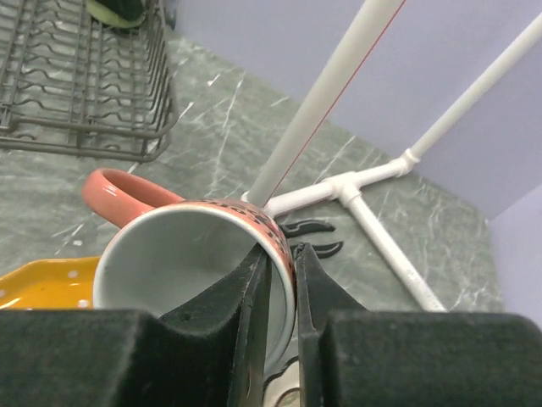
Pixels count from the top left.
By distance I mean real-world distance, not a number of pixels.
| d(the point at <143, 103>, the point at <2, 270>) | 277 mm |
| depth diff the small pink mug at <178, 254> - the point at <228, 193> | -341 mm |
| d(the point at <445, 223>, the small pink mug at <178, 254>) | 628 mm |
